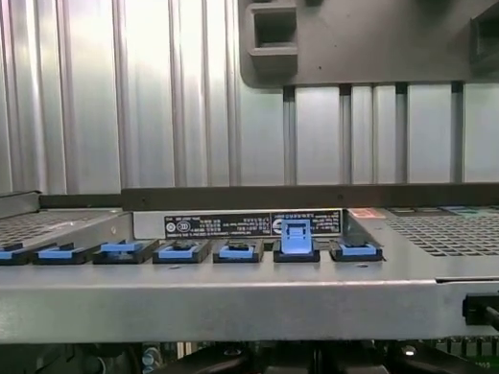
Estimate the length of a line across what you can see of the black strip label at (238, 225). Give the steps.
Real span ≈ 12.1 cm
Endpoints: (164, 228), (341, 221)
Apparent span = √((341 - 164)² + (228 - 221)²) = 177 px
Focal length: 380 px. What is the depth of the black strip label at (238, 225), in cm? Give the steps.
Depth = focal length · real span / apparent span = 380 · 12.1 / 177 = 26.0 cm
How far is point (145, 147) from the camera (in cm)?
27.0
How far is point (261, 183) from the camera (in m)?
0.271
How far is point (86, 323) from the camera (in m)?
0.105
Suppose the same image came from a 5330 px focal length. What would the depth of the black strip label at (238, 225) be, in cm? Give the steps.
Depth = focal length · real span / apparent span = 5330 · 12.1 / 177 = 364.4 cm
